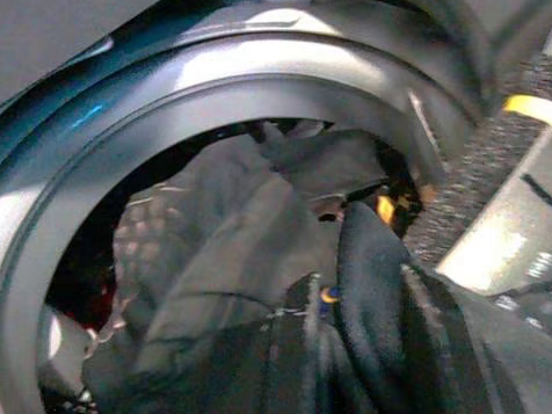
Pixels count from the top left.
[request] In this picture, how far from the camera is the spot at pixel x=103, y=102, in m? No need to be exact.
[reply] 0.37
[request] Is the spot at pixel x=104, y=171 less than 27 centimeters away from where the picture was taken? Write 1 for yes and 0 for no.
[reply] 0
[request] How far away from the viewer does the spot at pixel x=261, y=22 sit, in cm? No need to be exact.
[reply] 38
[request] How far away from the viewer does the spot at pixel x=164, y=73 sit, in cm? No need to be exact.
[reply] 38
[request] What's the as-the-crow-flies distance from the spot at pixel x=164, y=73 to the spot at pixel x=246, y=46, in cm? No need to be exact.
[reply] 7
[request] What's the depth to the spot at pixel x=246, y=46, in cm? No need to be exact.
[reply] 39
